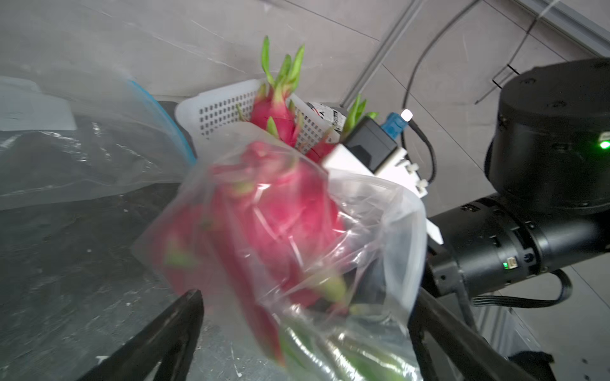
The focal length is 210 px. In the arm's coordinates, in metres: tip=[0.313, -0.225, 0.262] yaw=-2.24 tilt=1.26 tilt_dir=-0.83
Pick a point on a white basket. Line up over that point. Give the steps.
White basket: pixel (206, 111)
Spot straight below the gripper: (213, 360)
Offset right in the image ≈ -0.108 m
Offset up in the image ≈ 0.293 m
Image right, in the arm's axes = (cos(yaw), sin(yaw)) = (cos(-2.24), sin(-2.24)) = (-0.620, -0.784)
Image up, in the arm's axes = (-sin(yaw), cos(yaw)) = (0.784, -0.620)
Move = offset right × image right + offset up × image up = -0.108 × (-0.620, -0.784) + 0.293 × (0.784, -0.620) = (0.297, -0.097) m
Goal = tip + move = (0.313, -0.225) + (0.297, -0.097) = (0.610, -0.322) m
Length of the move = √(0.297² + (-0.097)²) = 0.312 m
Already lined up (within 0.02 m)? 0.312 ≥ 0.02, so no
